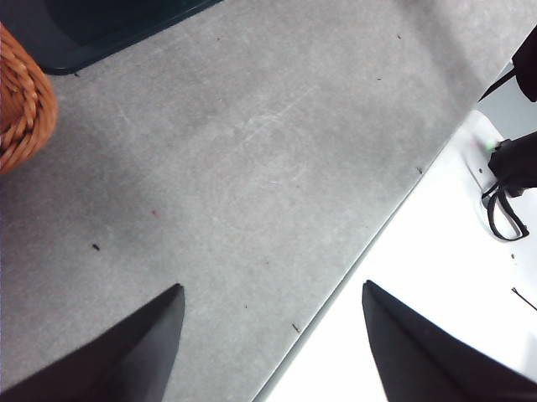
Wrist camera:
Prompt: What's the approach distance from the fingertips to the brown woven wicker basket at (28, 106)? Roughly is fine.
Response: about 9 cm

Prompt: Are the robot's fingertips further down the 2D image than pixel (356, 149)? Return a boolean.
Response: true

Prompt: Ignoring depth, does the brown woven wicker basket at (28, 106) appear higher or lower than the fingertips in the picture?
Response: higher

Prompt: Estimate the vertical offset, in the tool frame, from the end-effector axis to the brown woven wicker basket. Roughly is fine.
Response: up 5 cm

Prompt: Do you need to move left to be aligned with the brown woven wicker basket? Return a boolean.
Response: true

